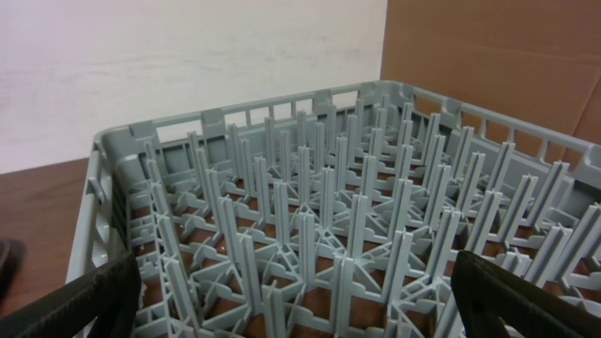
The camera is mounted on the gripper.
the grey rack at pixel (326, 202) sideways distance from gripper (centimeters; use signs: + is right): 2.9
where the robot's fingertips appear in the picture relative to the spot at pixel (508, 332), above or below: above
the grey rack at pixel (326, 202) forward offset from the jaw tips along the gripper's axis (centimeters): 21.0
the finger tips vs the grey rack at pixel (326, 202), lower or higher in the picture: lower
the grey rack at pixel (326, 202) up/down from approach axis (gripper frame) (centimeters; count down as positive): 9.8
